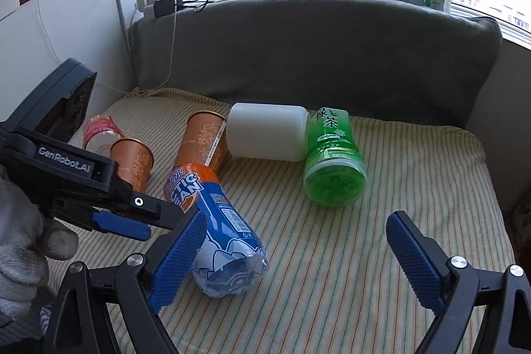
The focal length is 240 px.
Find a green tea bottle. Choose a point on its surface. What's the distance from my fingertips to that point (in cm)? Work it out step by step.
Where the fingertips would meet: at (296, 212), depth ~ 12.9 cm
Green tea bottle: at (334, 169), depth ~ 22.2 cm
Ahead = object depth - fingertip depth = 22.2 - 12.9 = 9.3 cm
Right of the fingertips ~ 3.7 cm
Down from the fingertips ~ -1.5 cm
Straight-line distance = sqrt(ahead**2 + right**2 + down**2) = sqrt(9.3**2 + 3.7**2 + (-1.5)**2) = 10.1 cm
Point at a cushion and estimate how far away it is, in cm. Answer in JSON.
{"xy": [334, 320], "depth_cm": 15.7}
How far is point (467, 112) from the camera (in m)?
0.357
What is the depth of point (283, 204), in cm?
26.2
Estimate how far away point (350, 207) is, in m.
0.251
